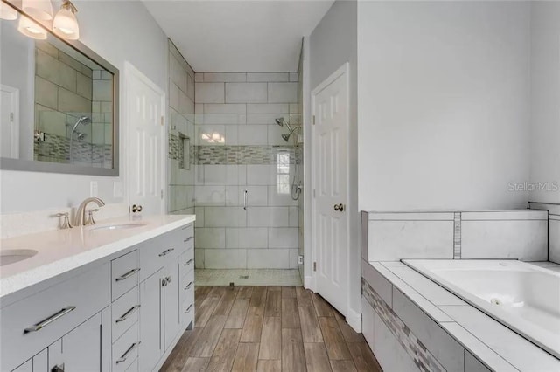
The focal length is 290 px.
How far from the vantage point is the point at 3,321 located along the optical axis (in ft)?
2.29

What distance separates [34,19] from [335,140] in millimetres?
2016

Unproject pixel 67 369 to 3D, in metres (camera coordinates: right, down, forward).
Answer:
(-0.67, 0.58, 0.91)

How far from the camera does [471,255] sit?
199cm

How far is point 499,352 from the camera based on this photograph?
87 centimetres

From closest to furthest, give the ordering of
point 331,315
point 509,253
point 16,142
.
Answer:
1. point 16,142
2. point 509,253
3. point 331,315

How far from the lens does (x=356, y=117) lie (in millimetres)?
2121

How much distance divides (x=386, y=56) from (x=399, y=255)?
1433 mm

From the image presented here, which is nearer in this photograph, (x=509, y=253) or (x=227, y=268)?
(x=509, y=253)

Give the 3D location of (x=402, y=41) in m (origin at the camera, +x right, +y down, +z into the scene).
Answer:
(0.90, -1.06, 2.11)

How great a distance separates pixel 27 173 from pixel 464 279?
95.7 inches

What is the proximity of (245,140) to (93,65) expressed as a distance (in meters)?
1.93

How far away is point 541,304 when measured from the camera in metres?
1.63

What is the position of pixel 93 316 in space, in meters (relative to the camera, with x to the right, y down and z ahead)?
(-0.67, 0.47, 1.03)

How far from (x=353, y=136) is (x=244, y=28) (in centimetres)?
165

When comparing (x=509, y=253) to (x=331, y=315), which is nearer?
(x=509, y=253)

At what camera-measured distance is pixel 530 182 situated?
2.17 metres

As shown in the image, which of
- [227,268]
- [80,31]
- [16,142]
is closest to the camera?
[16,142]

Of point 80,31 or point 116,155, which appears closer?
point 80,31

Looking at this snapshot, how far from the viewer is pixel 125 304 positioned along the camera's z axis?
125 centimetres

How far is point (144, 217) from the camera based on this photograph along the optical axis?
2.03 m

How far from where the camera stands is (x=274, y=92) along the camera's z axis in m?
3.80

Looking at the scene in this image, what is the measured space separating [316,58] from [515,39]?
5.17 ft
